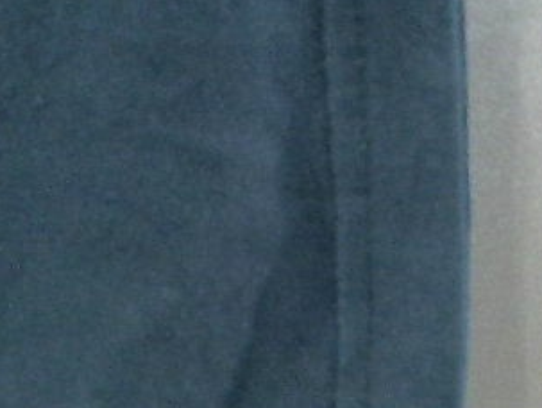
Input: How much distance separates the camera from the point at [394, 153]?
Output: ~138 millimetres
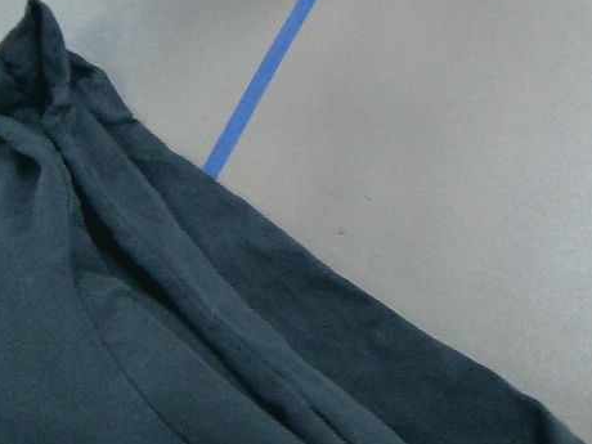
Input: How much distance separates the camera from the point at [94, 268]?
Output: ~259 millimetres
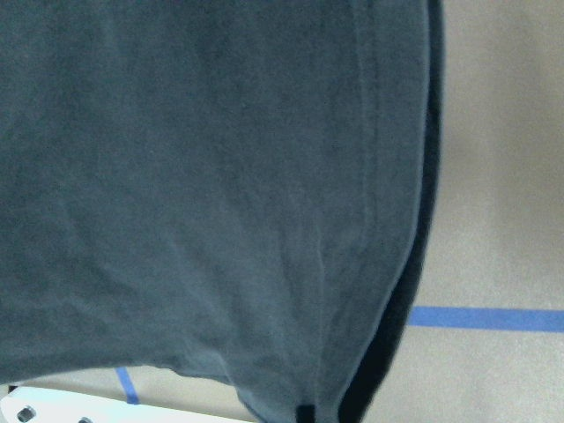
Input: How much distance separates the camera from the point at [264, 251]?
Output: ~159 millimetres
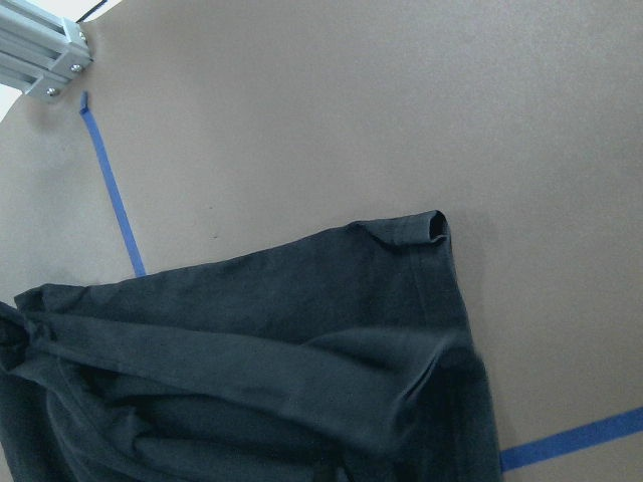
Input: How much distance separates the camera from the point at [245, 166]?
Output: ~311 millimetres
